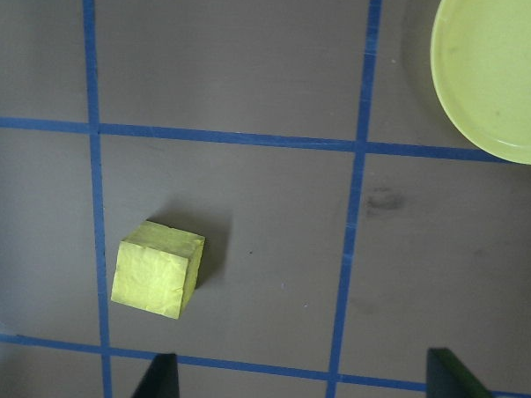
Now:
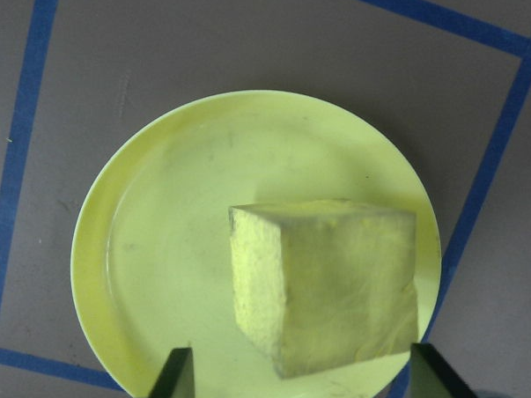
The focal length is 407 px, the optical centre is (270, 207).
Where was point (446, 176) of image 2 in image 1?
out of view
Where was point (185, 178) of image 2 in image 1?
out of view
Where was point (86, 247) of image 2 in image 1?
[434, 50]
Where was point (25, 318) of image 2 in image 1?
[386, 117]
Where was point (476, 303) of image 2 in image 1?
out of view
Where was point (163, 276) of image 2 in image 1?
[478, 65]
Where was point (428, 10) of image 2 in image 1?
out of view
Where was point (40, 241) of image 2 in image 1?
[394, 61]
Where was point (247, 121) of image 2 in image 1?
out of view
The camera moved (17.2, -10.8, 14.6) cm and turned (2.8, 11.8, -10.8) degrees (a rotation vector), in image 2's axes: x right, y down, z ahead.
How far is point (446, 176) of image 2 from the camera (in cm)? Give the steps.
Match in image 1: out of view, so can't triangulate
Depth ≈ 21.9 cm
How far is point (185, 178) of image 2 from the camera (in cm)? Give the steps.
Match in image 1: out of view, so can't triangulate
Depth ≈ 20.7 cm
